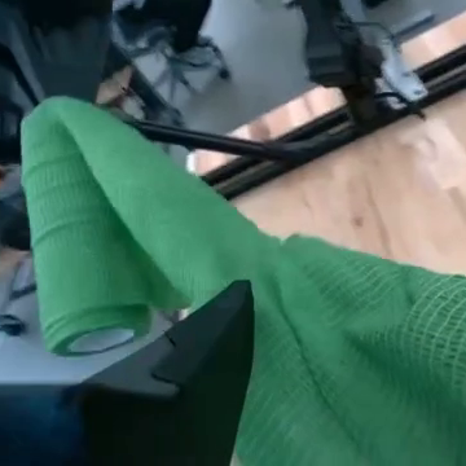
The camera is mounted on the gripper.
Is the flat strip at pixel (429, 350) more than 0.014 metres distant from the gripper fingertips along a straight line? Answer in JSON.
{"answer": true}
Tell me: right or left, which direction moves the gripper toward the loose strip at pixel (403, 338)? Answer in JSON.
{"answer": "right"}
